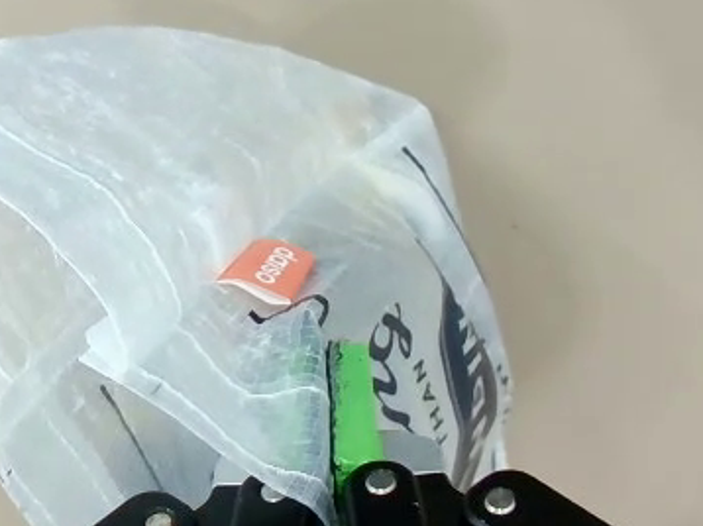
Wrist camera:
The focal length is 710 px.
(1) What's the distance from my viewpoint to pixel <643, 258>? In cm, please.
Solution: I'd say 37.8 cm.
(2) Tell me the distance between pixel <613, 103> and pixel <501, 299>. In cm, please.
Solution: ~12.2 cm
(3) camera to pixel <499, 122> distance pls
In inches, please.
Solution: 14.3 in or so.
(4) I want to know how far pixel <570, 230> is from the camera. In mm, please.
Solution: Roughly 377 mm.
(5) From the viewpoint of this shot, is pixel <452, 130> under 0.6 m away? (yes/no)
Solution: Yes
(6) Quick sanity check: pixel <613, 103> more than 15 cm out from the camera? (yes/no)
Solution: Yes
